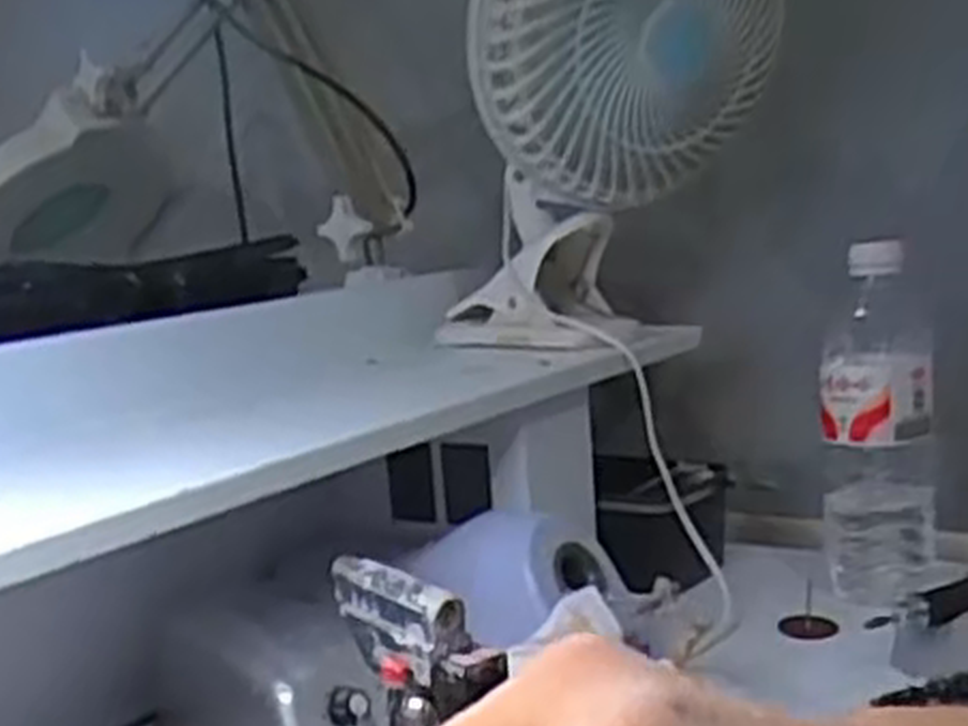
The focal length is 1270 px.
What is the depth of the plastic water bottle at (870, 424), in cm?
81.4
